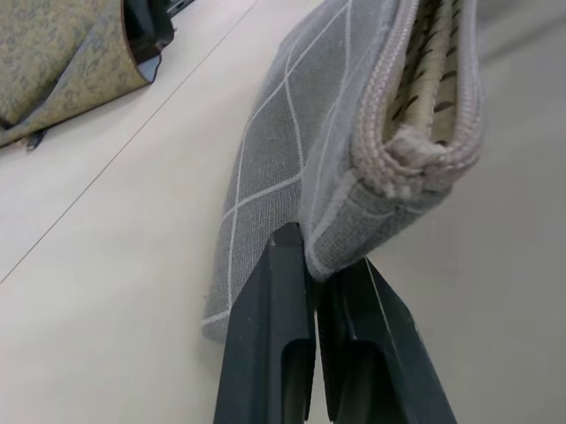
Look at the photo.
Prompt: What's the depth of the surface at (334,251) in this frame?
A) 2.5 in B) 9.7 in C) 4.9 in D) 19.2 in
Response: A

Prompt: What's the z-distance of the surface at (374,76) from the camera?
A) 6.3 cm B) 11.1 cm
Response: A

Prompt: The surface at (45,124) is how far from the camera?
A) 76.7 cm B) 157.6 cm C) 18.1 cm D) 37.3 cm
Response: D

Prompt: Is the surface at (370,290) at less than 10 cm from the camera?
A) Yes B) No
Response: A

